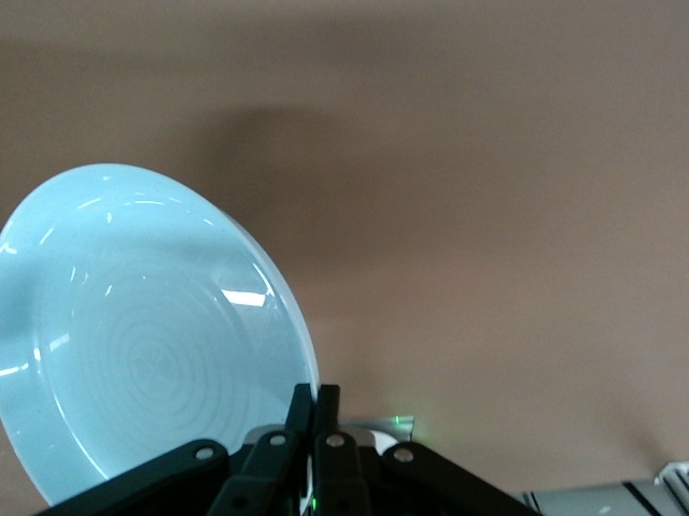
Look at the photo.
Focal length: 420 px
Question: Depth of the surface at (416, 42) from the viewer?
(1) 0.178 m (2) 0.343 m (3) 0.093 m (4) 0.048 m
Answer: (2) 0.343 m

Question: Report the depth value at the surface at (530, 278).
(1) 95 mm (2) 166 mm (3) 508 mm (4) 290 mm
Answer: (3) 508 mm

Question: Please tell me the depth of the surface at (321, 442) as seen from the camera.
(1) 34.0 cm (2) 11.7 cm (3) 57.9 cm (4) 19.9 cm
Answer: (2) 11.7 cm

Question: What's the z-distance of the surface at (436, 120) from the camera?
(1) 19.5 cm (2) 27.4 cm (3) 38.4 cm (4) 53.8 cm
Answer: (3) 38.4 cm

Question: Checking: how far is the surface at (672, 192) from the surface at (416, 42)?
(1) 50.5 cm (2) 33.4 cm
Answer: (2) 33.4 cm

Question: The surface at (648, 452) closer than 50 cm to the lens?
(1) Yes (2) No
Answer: (2) No

